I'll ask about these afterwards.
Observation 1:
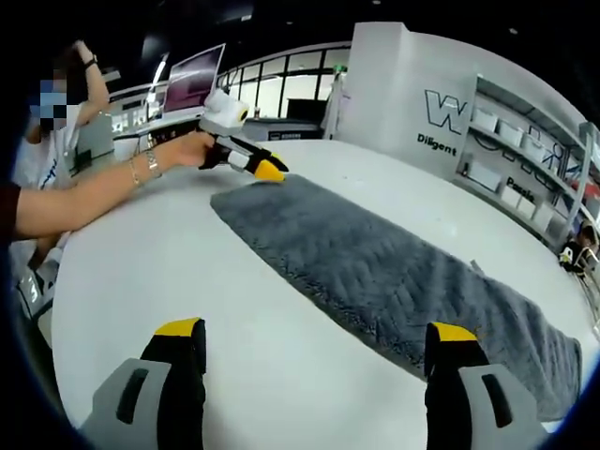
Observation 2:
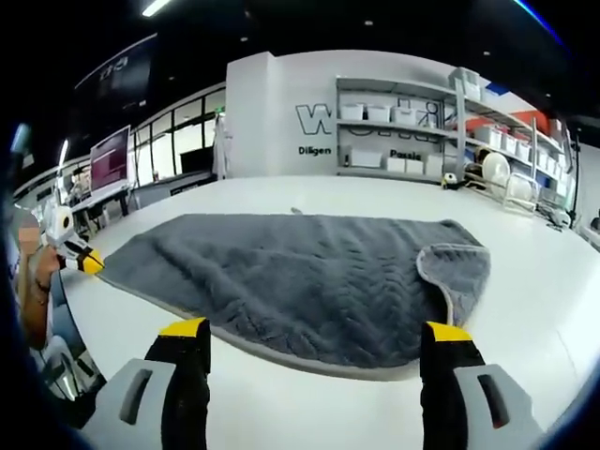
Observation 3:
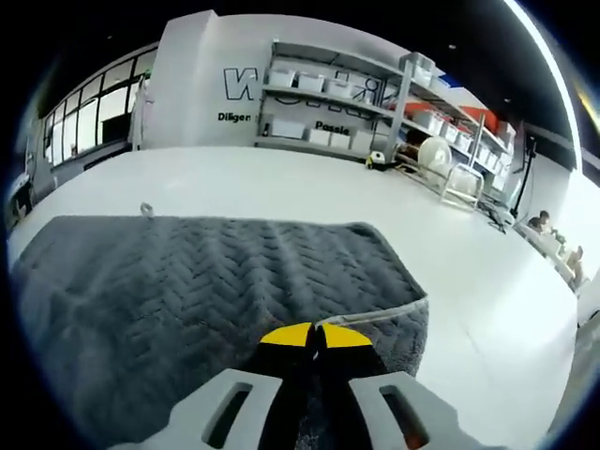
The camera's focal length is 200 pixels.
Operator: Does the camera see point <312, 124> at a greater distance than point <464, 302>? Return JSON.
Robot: {"estimate": true}
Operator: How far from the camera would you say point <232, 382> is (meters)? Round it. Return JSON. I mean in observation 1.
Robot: {"estimate_m": 0.09}
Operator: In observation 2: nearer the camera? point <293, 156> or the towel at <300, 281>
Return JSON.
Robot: {"estimate": "towel at <300, 281>"}
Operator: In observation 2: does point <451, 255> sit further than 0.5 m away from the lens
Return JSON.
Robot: {"estimate": false}
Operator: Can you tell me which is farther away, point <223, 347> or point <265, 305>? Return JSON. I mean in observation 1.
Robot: {"estimate": "point <265, 305>"}
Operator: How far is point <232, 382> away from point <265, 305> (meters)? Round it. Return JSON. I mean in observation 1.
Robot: {"estimate_m": 0.07}
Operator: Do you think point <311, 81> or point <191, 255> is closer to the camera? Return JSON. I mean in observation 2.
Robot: {"estimate": "point <191, 255>"}
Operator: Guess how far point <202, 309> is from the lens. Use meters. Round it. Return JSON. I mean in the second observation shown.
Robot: {"estimate_m": 0.17}
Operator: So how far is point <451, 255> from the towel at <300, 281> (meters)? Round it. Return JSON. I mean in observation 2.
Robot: {"estimate_m": 0.21}
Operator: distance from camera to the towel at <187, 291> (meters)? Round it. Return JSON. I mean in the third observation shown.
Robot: {"estimate_m": 0.14}
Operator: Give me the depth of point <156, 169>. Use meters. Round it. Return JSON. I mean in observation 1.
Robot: {"estimate_m": 0.25}
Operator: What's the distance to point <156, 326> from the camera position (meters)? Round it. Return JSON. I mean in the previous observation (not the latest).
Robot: {"estimate_m": 0.14}
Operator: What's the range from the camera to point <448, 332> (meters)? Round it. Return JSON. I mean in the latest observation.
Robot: {"estimate_m": 0.15}
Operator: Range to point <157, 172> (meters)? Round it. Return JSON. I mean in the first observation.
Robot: {"estimate_m": 0.26}
